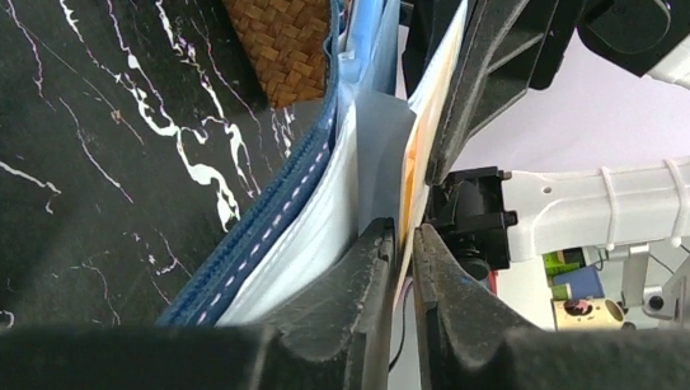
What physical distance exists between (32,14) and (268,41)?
15.8cm

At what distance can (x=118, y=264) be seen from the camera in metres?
0.24

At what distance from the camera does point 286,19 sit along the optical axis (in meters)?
0.34

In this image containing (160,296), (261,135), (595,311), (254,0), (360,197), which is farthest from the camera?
(595,311)

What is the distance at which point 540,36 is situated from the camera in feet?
0.64

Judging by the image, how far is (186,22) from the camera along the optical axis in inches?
12.50

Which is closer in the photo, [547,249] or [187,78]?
[187,78]

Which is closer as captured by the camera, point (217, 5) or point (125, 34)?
point (125, 34)

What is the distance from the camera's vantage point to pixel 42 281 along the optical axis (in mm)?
208

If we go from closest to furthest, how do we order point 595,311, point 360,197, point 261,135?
point 360,197
point 261,135
point 595,311

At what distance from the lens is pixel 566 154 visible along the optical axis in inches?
29.08

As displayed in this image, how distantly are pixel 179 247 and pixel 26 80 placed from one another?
0.344 feet

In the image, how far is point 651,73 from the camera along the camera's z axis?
0.29 metres

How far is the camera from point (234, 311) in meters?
0.11

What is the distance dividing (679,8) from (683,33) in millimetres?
17

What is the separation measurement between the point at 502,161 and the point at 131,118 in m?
0.60

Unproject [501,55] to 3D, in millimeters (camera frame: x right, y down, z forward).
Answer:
(54, -48, 181)

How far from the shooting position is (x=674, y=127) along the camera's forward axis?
67.9cm

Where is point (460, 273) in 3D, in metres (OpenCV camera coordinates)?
(0.022, 0.015, 0.101)

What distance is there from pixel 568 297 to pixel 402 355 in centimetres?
261.6

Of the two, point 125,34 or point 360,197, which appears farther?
point 125,34

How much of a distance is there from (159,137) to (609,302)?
3.01 m

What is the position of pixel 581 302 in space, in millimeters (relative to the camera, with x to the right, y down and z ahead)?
(1286, 588, 2881)
